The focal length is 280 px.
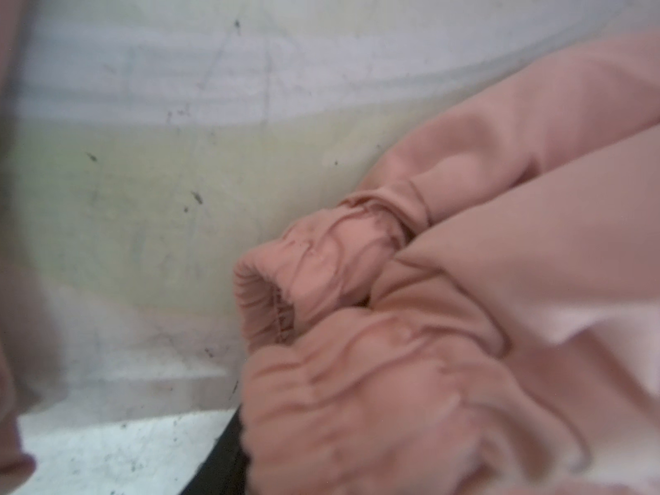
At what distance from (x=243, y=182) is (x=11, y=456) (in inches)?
3.20

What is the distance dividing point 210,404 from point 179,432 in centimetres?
1.3

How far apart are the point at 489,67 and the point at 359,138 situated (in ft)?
0.158

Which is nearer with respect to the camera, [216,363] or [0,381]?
[0,381]

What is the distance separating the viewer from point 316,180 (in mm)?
80

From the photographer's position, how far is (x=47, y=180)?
0.196ft

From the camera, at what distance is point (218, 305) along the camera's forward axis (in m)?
0.082

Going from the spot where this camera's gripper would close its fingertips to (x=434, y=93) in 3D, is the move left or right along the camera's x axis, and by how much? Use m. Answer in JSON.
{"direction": "right", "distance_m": 0.035}

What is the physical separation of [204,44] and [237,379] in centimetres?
9.0

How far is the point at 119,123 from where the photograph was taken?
0.061 metres

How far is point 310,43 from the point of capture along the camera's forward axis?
6.9cm

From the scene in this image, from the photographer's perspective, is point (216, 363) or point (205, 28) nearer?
point (205, 28)

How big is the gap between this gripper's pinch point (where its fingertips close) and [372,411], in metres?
0.046

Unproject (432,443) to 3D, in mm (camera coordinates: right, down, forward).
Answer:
(19, 34, 54)

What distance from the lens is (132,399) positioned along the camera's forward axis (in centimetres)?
8.2

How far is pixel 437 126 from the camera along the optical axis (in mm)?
82

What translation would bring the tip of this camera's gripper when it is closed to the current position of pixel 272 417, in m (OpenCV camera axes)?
(-0.008, -0.016, -0.038)

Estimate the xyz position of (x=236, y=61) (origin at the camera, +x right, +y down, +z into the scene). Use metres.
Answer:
(-0.022, -0.042, 0.065)

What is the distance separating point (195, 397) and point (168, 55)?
0.296 ft

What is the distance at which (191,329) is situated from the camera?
0.269ft

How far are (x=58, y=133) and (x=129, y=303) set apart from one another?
41mm

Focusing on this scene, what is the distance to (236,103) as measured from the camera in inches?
2.66

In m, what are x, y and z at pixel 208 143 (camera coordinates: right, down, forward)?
(-0.031, -0.024, 0.068)
